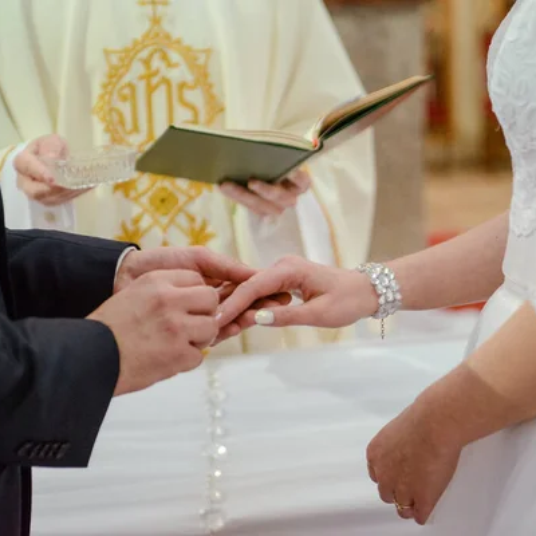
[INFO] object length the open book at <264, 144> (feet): 1.1
